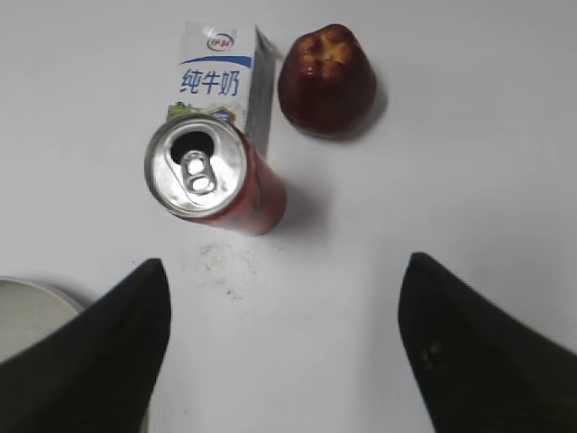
Which way should the end effector shift to line up with the cola @ column 221, row 180, left or right? Use a full sentence.
Answer: In the photo, the cola @ column 221, row 180 is found to the left of the gripper.
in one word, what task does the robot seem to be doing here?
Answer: grasping
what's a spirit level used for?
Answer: it's used to check whether a surface is perfectly horizontal or vertical.
Do you know how far the fingertips are from the dark red fruit @ column 326, row 80? Round it. Use a full sentence.
Answer: The dark red fruit @ column 326, row 80 is located 20 centimetres from the end effector's fingertips.
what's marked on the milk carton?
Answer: blue chinese characters and a logo
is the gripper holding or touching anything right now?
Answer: no, the gripper's fingers are open with nothing between them.
